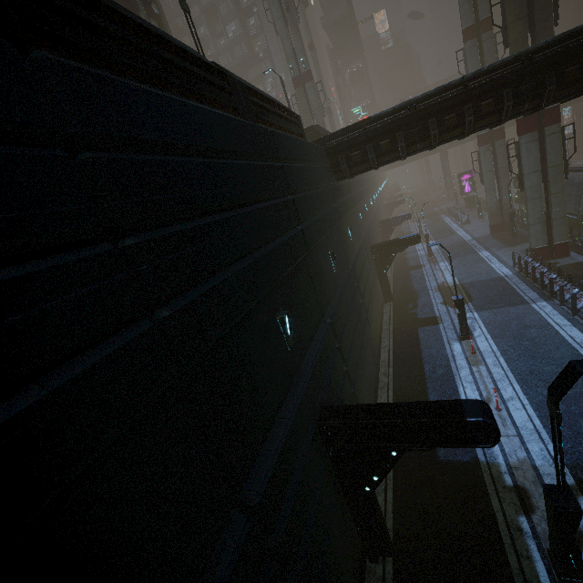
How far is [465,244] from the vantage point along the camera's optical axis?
31406mm

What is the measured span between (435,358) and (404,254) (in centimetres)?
2242

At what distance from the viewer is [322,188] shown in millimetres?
12453

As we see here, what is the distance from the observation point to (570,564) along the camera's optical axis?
6309 millimetres

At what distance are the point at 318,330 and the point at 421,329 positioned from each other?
1198 centimetres

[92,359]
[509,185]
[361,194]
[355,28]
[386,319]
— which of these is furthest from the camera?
[355,28]

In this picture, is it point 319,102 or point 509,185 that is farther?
point 319,102

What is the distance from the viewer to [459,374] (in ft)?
45.1

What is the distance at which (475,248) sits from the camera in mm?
29297

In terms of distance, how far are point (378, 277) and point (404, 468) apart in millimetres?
15166

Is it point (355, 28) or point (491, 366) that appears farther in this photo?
point (355, 28)

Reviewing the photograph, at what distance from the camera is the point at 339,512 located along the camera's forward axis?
704 centimetres

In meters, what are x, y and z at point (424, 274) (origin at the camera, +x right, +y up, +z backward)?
(12.39, 1.56, -27.06)

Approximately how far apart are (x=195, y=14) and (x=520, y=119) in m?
56.4

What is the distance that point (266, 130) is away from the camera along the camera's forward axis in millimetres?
7719

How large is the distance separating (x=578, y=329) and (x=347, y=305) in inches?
460

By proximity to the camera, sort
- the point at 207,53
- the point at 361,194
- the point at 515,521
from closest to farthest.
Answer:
the point at 515,521 < the point at 361,194 < the point at 207,53

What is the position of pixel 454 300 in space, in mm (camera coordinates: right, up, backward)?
(8611, -458, -15438)

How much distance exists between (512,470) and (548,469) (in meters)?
0.95

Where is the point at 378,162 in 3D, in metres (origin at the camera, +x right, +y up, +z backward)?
(4.21, 6.23, -14.09)

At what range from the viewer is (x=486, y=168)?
29.1 m

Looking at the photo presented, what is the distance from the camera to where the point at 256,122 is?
8.33 m
